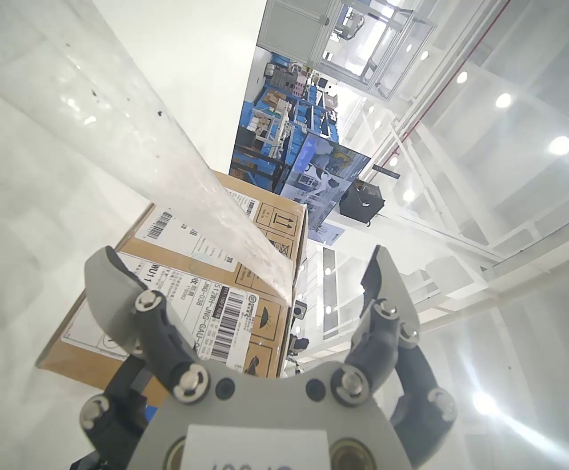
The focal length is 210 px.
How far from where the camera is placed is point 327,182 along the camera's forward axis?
2.812 m

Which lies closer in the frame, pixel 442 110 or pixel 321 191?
pixel 321 191

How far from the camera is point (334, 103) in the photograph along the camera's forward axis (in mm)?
5384

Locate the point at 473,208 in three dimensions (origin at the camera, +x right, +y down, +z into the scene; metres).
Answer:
(3.948, -0.593, 3.956)

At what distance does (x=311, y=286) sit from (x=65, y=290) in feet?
17.971

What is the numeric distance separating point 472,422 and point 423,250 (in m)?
3.293

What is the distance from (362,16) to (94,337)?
13.211ft

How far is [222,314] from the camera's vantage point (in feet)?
0.580

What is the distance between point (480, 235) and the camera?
4.074 m

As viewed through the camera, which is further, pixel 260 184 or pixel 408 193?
pixel 408 193

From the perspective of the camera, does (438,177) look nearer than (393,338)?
No

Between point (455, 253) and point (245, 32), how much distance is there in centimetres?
550.7

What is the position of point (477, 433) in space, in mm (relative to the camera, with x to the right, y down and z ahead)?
(3671, 3463, 3269)

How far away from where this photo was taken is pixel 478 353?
3913 millimetres

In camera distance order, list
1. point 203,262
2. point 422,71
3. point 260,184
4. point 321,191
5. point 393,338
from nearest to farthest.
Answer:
point 393,338 → point 203,262 → point 321,191 → point 260,184 → point 422,71

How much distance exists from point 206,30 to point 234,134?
0.302 m

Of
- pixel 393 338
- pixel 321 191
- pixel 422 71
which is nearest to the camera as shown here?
pixel 393 338

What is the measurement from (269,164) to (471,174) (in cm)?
415.9

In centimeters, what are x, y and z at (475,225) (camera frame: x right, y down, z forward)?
(410.5, -27.0, 406.8)

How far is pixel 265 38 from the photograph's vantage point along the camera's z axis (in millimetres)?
2588

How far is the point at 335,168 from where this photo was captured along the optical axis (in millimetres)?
2658

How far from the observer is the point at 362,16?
2544mm

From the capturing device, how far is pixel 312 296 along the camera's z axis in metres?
5.351
